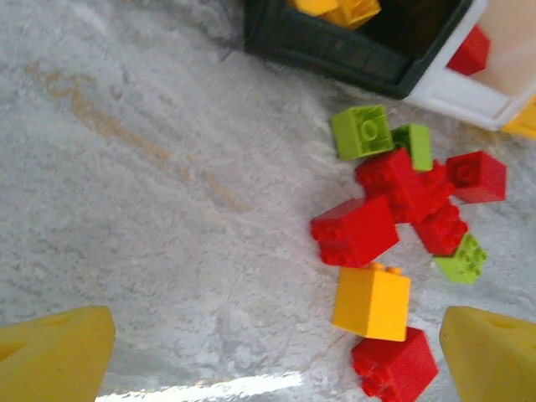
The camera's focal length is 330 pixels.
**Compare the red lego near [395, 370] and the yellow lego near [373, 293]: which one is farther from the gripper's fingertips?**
The red lego

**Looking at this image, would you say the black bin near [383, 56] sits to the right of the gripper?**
Yes

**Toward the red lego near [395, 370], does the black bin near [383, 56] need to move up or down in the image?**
Down

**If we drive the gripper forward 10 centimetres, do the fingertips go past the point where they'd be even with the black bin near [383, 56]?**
No

